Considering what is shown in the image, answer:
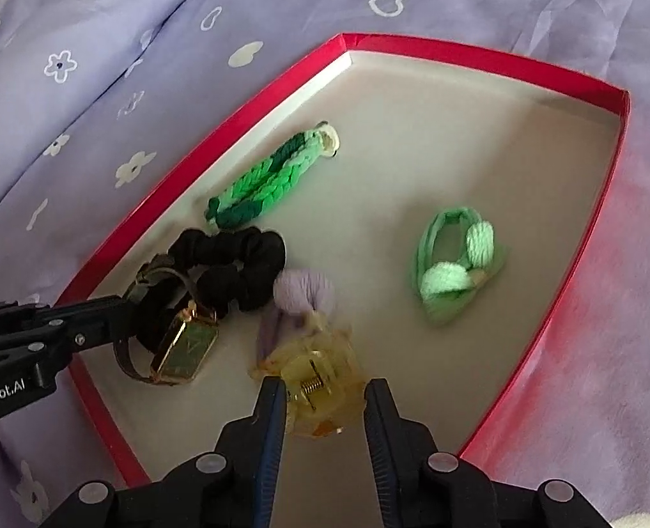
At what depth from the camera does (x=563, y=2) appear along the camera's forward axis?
0.700 feet

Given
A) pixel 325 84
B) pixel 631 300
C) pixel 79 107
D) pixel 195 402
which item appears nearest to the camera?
pixel 631 300

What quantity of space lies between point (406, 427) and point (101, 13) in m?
0.576

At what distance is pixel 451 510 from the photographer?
6.0 cm

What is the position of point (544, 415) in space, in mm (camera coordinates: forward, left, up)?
(110, -74, -49)

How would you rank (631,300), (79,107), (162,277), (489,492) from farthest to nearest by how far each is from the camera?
(79,107) → (162,277) → (631,300) → (489,492)

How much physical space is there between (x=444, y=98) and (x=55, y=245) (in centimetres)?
31.4

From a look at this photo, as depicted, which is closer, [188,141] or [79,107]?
[188,141]

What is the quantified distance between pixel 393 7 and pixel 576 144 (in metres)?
0.203

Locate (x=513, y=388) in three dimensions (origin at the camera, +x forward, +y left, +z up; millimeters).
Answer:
(120, -65, -42)

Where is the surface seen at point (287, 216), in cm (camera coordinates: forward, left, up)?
(20.7, 2.0, 2.5)

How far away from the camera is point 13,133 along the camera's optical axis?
36.1 centimetres

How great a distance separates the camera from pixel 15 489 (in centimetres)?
15.5

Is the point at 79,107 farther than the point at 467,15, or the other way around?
the point at 79,107

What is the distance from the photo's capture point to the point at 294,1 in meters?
0.346

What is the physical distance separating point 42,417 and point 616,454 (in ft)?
0.915

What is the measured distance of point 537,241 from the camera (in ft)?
0.499

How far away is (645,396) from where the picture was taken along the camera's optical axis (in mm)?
98

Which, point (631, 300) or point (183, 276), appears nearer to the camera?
point (631, 300)

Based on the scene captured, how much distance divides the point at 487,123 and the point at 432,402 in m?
0.157

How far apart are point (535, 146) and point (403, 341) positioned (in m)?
0.128

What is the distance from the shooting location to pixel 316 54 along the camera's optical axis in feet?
0.854

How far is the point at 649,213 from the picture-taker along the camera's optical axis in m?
0.138
